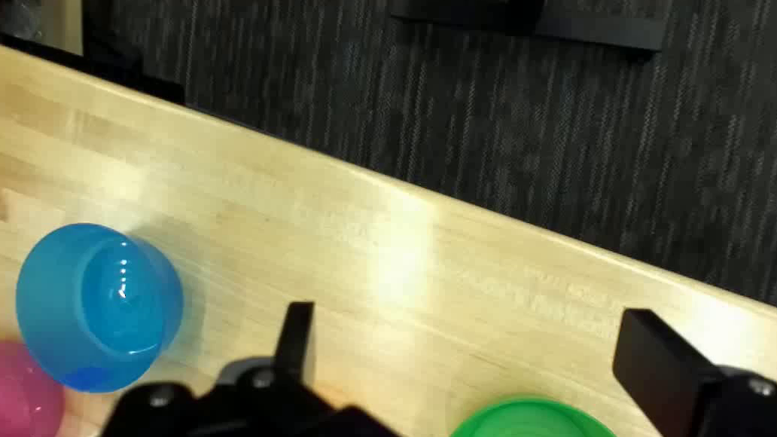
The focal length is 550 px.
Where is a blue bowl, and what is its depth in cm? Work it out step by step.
Location: (100, 290)
Opposite edges: (67, 385), (122, 235)
Span in the image = √((122 − 67)² + (385 − 235)²) = 160 px
Actual span ≈ 11.6 cm
Depth = focal length × actual span ÷ span in the image = 550 × 11.6 ÷ 160 = 39.9 cm
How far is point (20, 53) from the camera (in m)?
0.429
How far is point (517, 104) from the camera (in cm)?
112.1
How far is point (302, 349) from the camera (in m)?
0.127
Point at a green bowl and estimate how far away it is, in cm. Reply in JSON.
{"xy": [528, 426], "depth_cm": 37.2}
